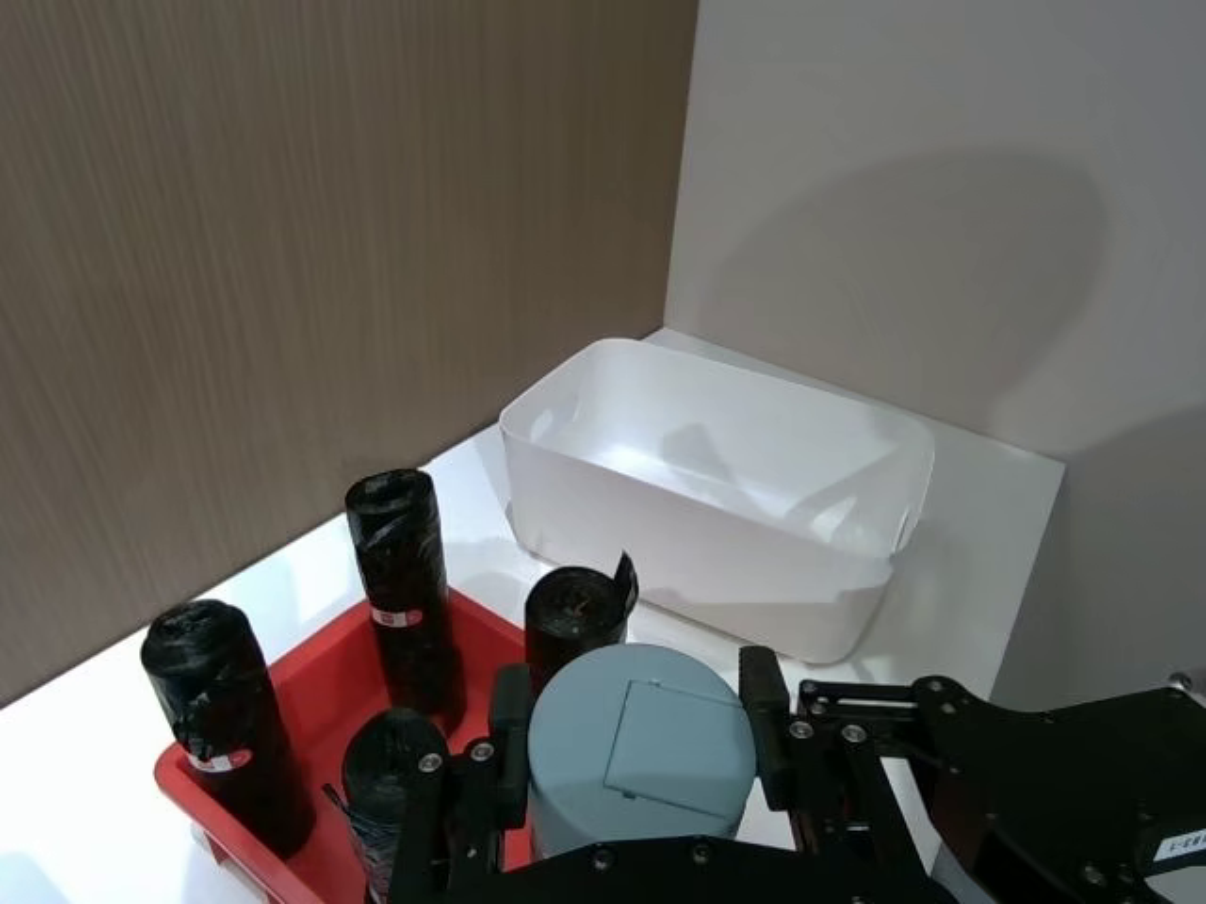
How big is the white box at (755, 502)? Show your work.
Real size: about 33.1 cm
Edges: (504, 411), (894, 552)
Apparent size = sqrt((894 - 504)^2 + (552 - 411)^2) = 415 px
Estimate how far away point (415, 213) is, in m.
0.576
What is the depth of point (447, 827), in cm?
15.2
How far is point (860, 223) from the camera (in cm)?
77.3
